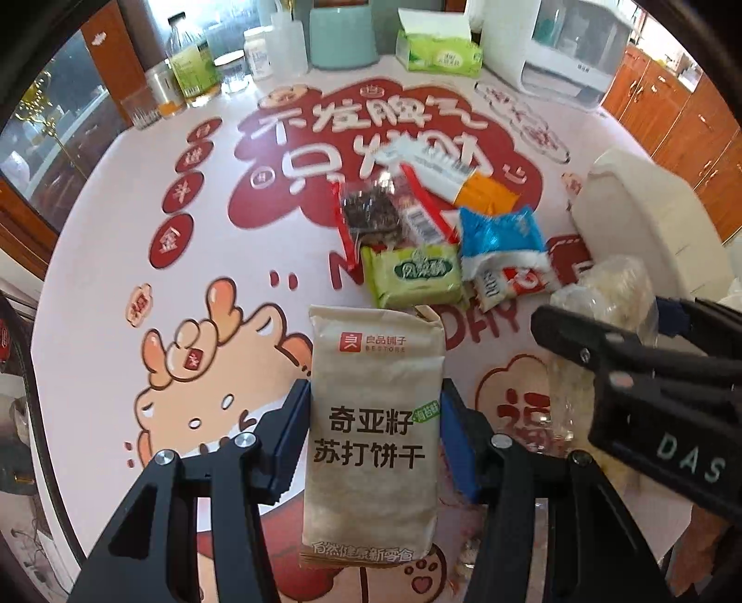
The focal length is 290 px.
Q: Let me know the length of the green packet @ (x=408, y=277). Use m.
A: 0.062 m
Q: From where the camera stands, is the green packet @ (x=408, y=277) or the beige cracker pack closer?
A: the beige cracker pack
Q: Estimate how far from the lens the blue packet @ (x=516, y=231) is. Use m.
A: 0.164 m
